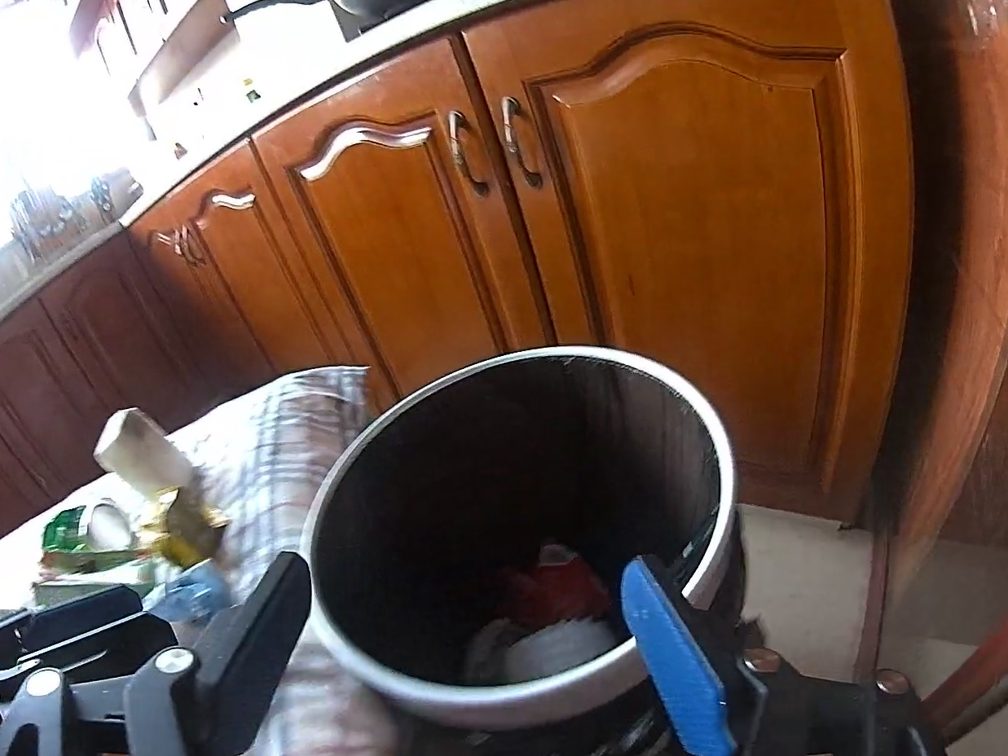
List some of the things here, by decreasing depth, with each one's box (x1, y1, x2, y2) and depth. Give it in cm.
wooden cabinet: [39, 237, 217, 429]; 128.3 cm
wooden cabinet: [130, 143, 347, 395]; 98.7 cm
wooden cabinet: [253, 39, 551, 399]; 64.4 cm
red wrapper: [501, 544, 610, 631]; 32.7 cm
black trash can: [302, 347, 745, 755]; 30.1 cm
yellow wrapper: [138, 487, 229, 569]; 26.4 cm
blue plastic wrapper: [143, 560, 234, 627]; 21.0 cm

